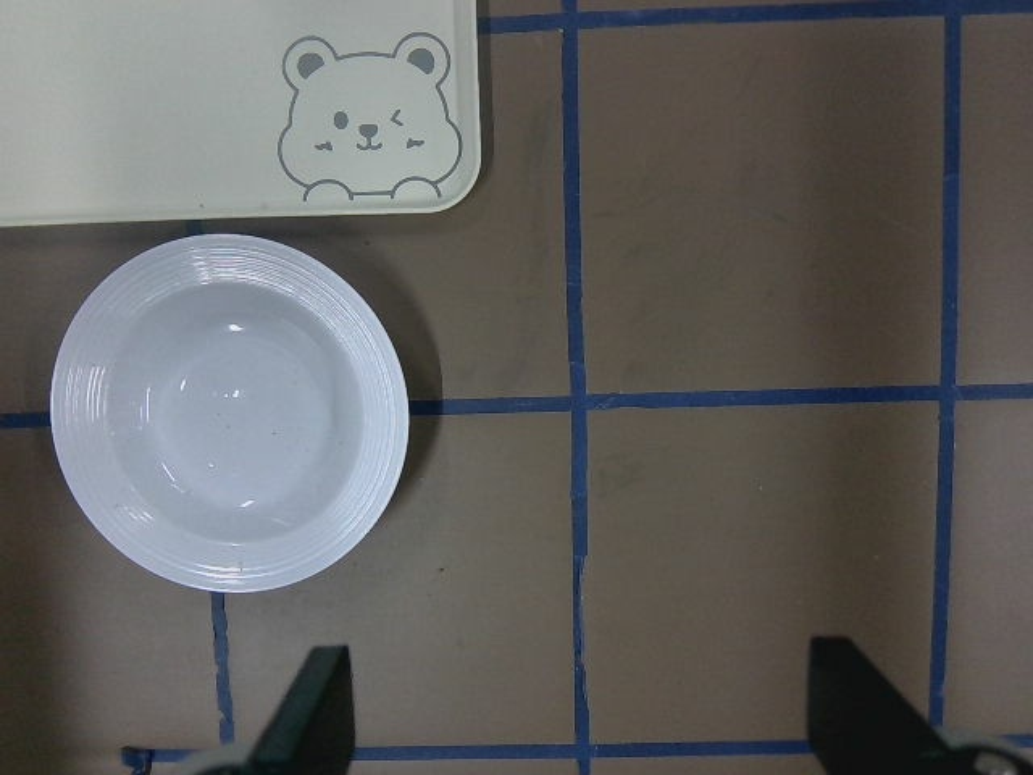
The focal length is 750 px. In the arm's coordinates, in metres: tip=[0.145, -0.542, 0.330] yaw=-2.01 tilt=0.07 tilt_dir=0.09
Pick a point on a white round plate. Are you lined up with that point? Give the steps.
White round plate: pixel (226, 433)
Spot straight below the gripper: (557, 457)
Error right in the image ~ -0.217 m
Error up in the image ~ 0.019 m
Image right, in the arm's axes = (cos(yaw), sin(yaw)) = (cos(-2.01), sin(-2.01)) = (-0.425, -0.905)
Image up, in the arm's axes = (-sin(yaw), cos(yaw)) = (0.905, -0.425)
Move = error right * image right + error up * image up = -0.217 * (-0.425, -0.905) + 0.019 * (0.905, -0.425) = (0.109, 0.188) m
Goal = tip + move = (0.145, -0.542) + (0.109, 0.188) = (0.254, -0.354) m
Distance to move = sqrt(0.109**2 + 0.188**2) = 0.217 m
Lined up (within 0.02 m)? 0.217 >= 0.02, so no
